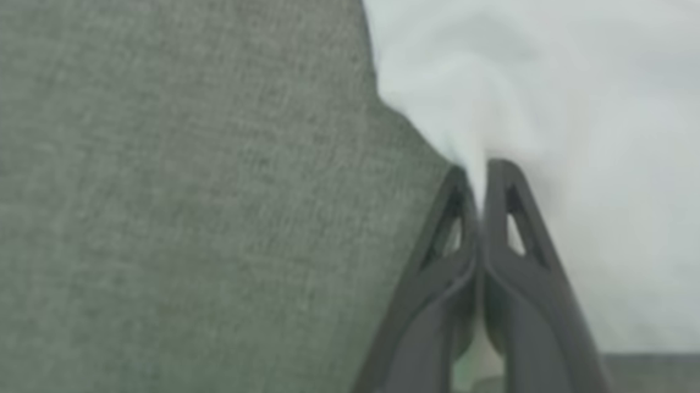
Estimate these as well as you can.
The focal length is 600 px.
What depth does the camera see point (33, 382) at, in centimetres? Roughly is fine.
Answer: roughly 10 centimetres
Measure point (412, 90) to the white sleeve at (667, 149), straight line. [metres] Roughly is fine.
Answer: roughly 0.06 metres
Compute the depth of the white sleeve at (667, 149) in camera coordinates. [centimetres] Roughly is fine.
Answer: roughly 11 centimetres
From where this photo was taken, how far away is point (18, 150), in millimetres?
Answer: roughly 109 millimetres
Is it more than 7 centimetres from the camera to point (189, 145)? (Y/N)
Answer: Y
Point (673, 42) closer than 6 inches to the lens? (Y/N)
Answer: Y
